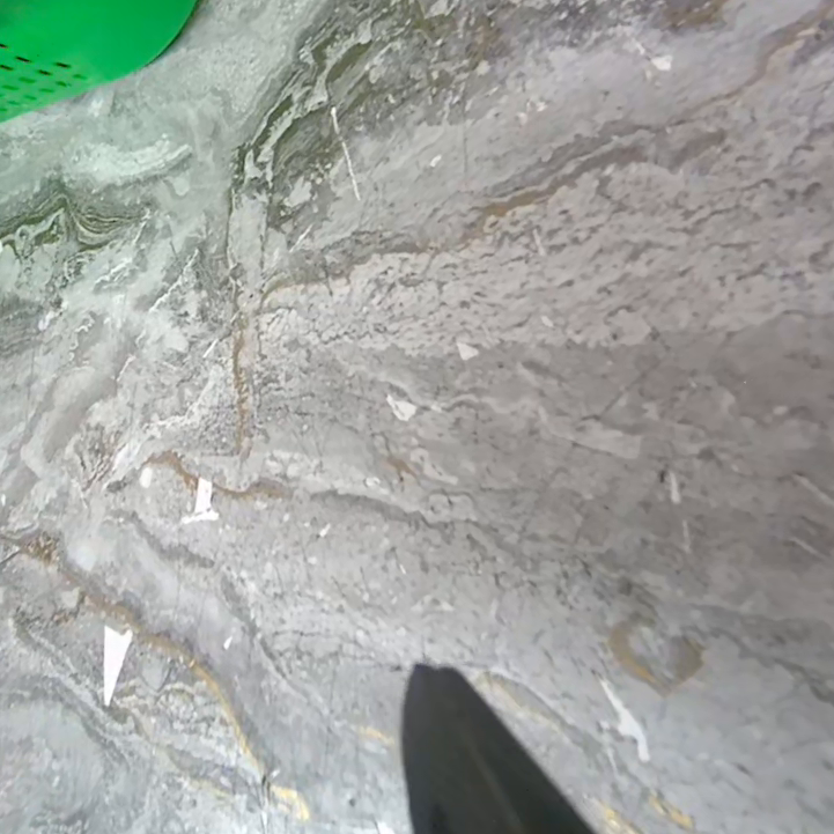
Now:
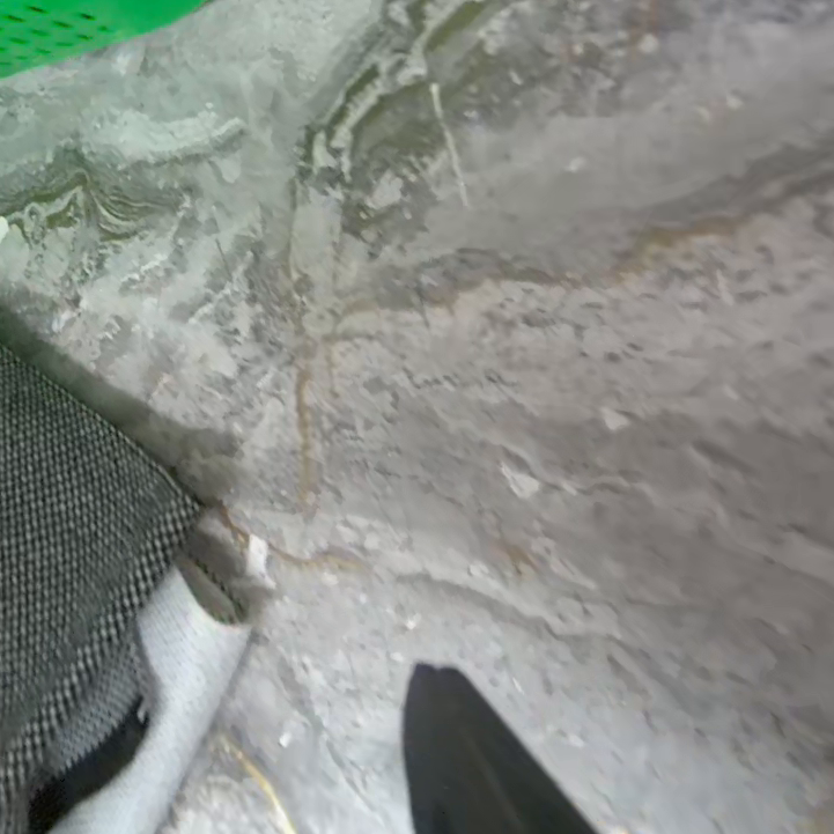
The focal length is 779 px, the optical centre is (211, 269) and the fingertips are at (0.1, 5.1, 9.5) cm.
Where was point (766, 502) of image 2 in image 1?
[573, 401]
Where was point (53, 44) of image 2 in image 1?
[38, 90]
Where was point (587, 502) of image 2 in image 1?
[449, 417]
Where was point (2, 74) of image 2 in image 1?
out of view
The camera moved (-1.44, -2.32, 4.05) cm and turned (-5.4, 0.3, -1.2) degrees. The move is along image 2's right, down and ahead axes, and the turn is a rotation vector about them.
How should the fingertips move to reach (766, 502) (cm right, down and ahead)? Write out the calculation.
Match in image 1: (573, 401)
Lens distortion: small
With the camera's turn undone = (573, 401) rotated by (5.4, -0.3, 1.2) degrees = (562, 334)
Shift in x = 562 - 766 = -204 px
Pixels from centre = 562 - 211 = 351 px
Depth = (focal length * move right - pixels from centre * move ahead) / shift = (779 * (-1.44) - 351 * 4.05) / (-204) = (-1121.76 - 1421.55) / (-204) = -2543.31 / (-204) = 12.5 cm
Right of the camera: about 8.9 cm
Down from the camera: about 3.5 cm
From the fingertips = (right, down, depth) - fingertips = (8.9, 3.5, 12.5) - (0.1, 5.1, 9.5) = (8.8, -1.6, 3.0) cm
Would the fingertips close on that exact spot? no
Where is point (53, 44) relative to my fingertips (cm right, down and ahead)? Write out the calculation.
Match in image 1: (38, 90)
Lens distortion: small
With the camera's turn undone = (38, 90) rotated by (5.4, -0.3, 1.2) degrees = (34, 7)
Shift in y = 7 - 44 = -37 px
Pixels from centre = 7 - 269 = -262 px
Depth = (focal length * move down - pixels from centre * move ahead) / shift = (779 * (-2.32) - (-262) * 4.05) / (-37) = (-1807.28 - (-1061.1)) / (-37) = -746.18 / (-37) = 20.2 cm
Right of the camera: about -4.1 cm
Down from the camera: about -5.5 cm
From the fingertips = (right, down, depth) - fingertips = (-4.1, -5.5, 20.2) - (0.1, 5.1, 9.5) = (-4.2, -10.6, 10.7) cm
Would the fingertips close on that exact spot? no
